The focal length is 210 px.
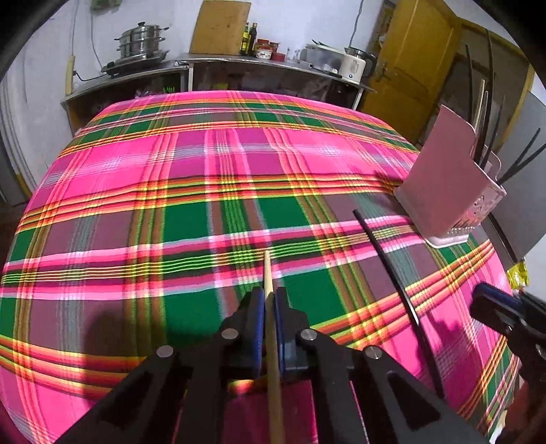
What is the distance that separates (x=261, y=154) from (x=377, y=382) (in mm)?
227

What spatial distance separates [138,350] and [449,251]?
1.075 ft

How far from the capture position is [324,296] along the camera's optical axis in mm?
137

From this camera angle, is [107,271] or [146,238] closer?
[107,271]

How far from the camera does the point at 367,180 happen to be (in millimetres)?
234

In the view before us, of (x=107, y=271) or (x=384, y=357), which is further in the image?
(x=107, y=271)

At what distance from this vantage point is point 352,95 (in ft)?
3.599

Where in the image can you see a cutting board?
(220, 25)

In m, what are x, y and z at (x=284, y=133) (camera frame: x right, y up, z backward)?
(0.019, 0.148, -0.266)

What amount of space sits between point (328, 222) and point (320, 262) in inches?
1.71

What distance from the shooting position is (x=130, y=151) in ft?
0.629

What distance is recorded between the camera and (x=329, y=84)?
1.192 metres

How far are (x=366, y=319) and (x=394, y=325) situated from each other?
1.08 inches

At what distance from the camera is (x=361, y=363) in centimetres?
6.5

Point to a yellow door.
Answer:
(409, 65)

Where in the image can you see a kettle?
(355, 65)

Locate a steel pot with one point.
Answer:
[141, 39]

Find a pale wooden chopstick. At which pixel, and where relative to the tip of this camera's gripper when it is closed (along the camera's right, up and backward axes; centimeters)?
(269, 273), offset (-0.1, 1.3, 0.0)

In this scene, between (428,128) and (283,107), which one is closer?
(283,107)

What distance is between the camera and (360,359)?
0.220 feet

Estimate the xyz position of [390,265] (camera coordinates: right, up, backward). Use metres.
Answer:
(0.105, -0.023, -0.162)

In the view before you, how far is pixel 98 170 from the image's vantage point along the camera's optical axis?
0.165 metres
